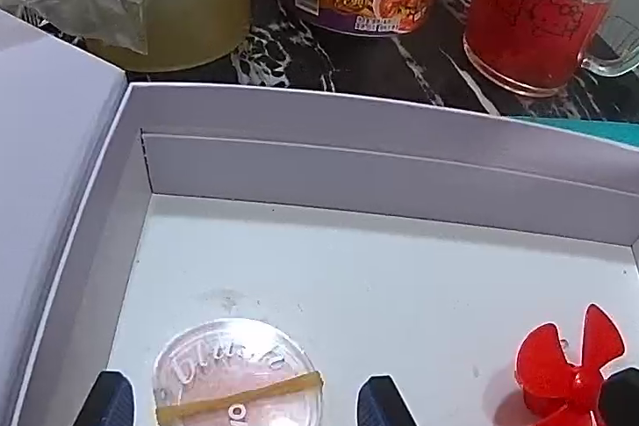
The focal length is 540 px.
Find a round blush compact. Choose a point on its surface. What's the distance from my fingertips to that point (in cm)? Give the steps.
Where the fingertips would meet: pixel (238, 385), depth ≈ 13.1 cm
Round blush compact: pixel (234, 386), depth ≈ 15.7 cm
Forward = object depth − fingertip depth = 15.7 − 13.1 = 2.6 cm
Right of the fingertips ≈ -0.1 cm
Down from the fingertips ≈ 0.7 cm
Distance = √(forward² + right² + down²) = √(2.6² + (-0.1)² + 0.7²) = 2.7 cm
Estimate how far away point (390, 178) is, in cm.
19.0
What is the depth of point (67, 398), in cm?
13.6
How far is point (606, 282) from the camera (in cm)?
18.9
